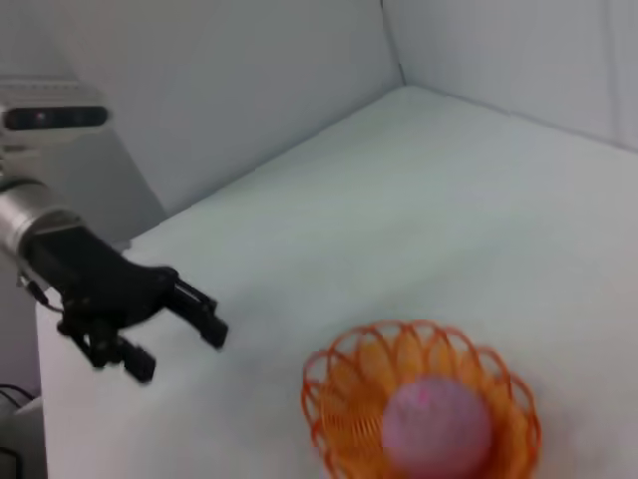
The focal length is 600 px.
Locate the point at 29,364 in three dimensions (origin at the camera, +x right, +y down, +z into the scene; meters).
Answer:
(-0.504, 0.210, 1.037)

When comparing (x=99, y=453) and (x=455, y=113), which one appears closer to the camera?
(x=99, y=453)

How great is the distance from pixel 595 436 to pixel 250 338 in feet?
0.972

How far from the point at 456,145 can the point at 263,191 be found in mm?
249

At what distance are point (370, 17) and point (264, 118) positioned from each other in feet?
0.637

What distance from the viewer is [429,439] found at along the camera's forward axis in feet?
1.132

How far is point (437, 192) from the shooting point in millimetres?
621

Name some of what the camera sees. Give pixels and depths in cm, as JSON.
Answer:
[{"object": "basket", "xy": [339, 385], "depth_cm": 42.1}]

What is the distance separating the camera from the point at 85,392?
1.899 feet

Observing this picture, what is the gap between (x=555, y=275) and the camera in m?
0.465

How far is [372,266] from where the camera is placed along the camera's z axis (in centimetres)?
56.2

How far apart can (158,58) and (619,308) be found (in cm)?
55.8

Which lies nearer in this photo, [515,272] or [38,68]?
[515,272]

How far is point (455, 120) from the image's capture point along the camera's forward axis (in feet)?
2.395

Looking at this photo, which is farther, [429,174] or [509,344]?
[429,174]

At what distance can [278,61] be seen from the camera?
30.71 inches

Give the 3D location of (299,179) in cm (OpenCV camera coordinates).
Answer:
(-3.3, -7.8, 76.2)

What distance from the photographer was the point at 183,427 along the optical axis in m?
0.488
